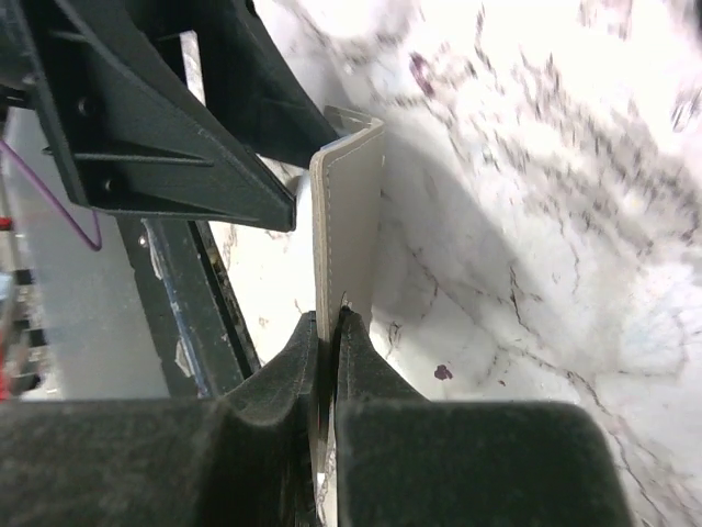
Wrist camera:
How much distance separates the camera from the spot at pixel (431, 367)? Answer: 21.5 centimetres
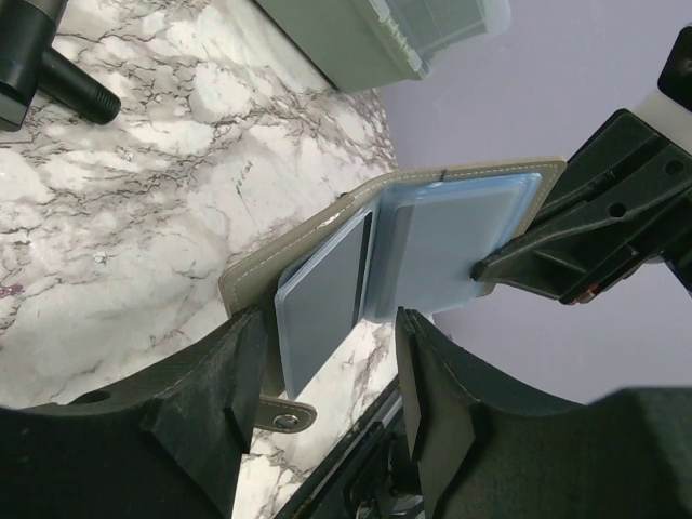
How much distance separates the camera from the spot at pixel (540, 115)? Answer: 61.2 centimetres
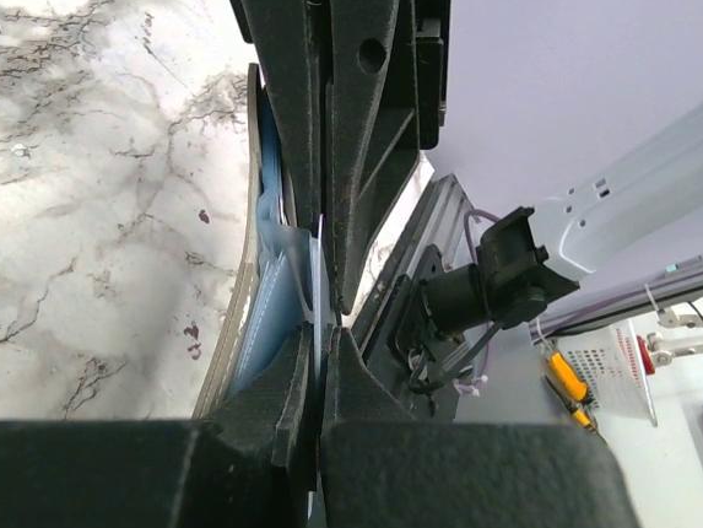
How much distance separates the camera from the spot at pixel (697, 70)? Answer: 58.7 centimetres
